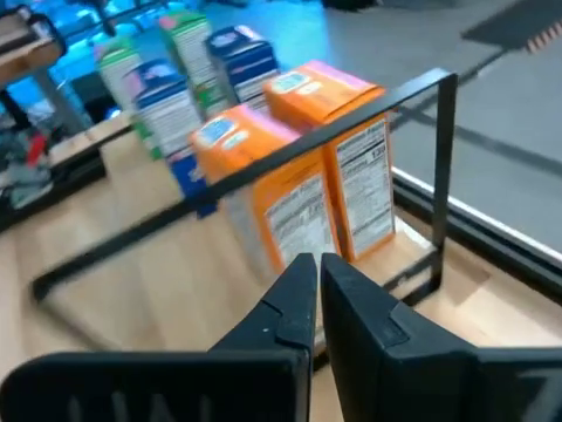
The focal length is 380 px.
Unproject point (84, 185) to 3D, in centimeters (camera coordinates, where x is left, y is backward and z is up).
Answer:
(27.4, -53.9, 3.5)

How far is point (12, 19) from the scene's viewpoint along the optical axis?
5.323ft

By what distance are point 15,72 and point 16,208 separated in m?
1.046

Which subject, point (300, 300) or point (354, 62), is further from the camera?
point (354, 62)

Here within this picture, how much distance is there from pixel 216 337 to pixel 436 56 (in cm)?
246.5

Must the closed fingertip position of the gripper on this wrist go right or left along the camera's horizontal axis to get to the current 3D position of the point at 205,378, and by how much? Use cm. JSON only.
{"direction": "left", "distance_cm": 1.9}

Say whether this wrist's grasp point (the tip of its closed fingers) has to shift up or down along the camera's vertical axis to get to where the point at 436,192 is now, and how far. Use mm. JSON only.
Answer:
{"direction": "up", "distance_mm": 29}

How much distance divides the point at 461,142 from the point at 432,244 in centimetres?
163.5

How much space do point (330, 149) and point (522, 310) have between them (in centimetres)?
18.7

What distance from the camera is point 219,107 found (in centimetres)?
45.6

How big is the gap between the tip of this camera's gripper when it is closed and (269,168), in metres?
0.064

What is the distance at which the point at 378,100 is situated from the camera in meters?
0.173

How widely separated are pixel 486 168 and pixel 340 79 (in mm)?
1552

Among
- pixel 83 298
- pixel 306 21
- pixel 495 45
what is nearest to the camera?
pixel 83 298

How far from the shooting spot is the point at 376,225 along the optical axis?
26.1cm

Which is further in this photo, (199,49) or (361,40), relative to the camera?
(361,40)

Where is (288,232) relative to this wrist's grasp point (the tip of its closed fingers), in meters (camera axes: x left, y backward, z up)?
(0.008, -0.113, 0.005)

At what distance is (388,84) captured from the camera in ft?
7.178

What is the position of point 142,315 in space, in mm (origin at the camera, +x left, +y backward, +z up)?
(127, -352, -96)

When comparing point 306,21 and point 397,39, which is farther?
point 306,21

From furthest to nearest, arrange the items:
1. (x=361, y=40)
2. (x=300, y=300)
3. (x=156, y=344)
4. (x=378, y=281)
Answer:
(x=361, y=40) → (x=156, y=344) → (x=378, y=281) → (x=300, y=300)

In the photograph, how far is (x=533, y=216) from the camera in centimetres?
132.5

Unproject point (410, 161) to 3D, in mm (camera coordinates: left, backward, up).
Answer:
(-572, -1679, 220)

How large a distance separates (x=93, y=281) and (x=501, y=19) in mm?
2860

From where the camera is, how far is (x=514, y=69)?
1.998 m

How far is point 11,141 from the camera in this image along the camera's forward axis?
0.572 meters

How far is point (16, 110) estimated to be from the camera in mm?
2562
